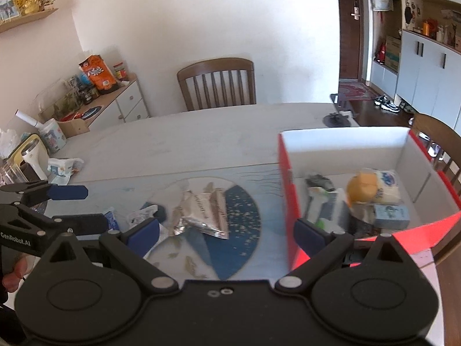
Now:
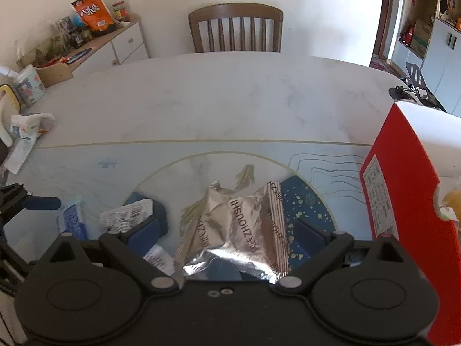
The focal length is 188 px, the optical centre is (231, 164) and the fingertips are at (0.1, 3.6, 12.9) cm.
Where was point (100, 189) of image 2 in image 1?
[125, 202]
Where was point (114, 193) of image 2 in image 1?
[134, 204]
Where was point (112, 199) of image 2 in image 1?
[133, 207]
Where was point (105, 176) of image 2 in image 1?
[128, 195]
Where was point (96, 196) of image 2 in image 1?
[122, 206]
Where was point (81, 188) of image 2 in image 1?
[111, 203]
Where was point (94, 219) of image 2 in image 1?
[123, 218]
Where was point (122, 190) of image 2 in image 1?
[139, 201]
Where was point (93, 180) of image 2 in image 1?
[120, 198]
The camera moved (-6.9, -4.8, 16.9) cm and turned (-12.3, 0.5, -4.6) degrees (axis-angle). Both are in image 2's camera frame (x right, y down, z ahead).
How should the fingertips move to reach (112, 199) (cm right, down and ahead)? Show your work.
Same point in image 1: (133, 207)
Lens distortion: large, but it has little effect on this depth
Corrected for the turn = (133, 207) rotated by (12.3, -0.5, 4.6) degrees = (131, 158)
Shift in y = 158 - 199 = -41 px
Pixels from centre = 158 - 164 = -6 px
Depth = (focal length × move down - pixels from centre × move ahead) / shift = (188 × (-4.8) - (-6) × 16.9) / (-41) = (-902.4 - (-101.4)) / (-41) = -801 / (-41) = 19.5 cm
Right of the camera ≈ -14.6 cm
Down from the camera ≈ 4.3 cm
Offset = (right, down, depth) - fingertips = (-14.6, 4.3, 19.5) - (0.1, 3.6, 12.9) = (-14.7, 0.7, 6.6) cm
Is that point where the fingertips would close? no
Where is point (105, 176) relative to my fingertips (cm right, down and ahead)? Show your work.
Same point in image 1: (128, 195)
Lens distortion: too large to triangulate
Depth ≈ 22.6 cm
Right of the camera ≈ -18.1 cm
Down from the camera ≈ 1.7 cm
Offset = (right, down, depth) - fingertips = (-18.1, 1.7, 22.6) - (0.1, 3.6, 12.9) = (-18.2, -1.9, 9.7) cm
Is that point where the fingertips would close? no
